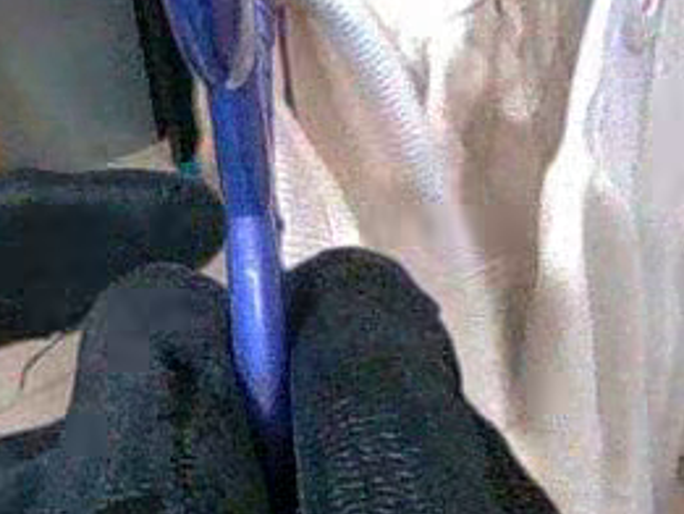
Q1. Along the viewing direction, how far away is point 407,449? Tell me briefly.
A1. The z-distance from the camera to point 407,449 is 6.8 cm.

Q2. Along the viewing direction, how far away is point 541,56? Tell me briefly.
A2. The z-distance from the camera to point 541,56 is 50.1 cm.

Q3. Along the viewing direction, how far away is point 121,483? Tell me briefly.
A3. The z-distance from the camera to point 121,483 is 6.5 cm.

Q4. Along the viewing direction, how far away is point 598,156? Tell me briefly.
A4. The z-distance from the camera to point 598,156 is 39.6 cm.

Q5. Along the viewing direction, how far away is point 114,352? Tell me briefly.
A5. The z-distance from the camera to point 114,352 is 7.9 cm.

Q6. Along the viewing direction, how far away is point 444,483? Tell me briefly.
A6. The z-distance from the camera to point 444,483 is 6.6 cm.

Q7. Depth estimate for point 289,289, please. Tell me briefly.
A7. The scene depth at point 289,289 is 9.2 cm.

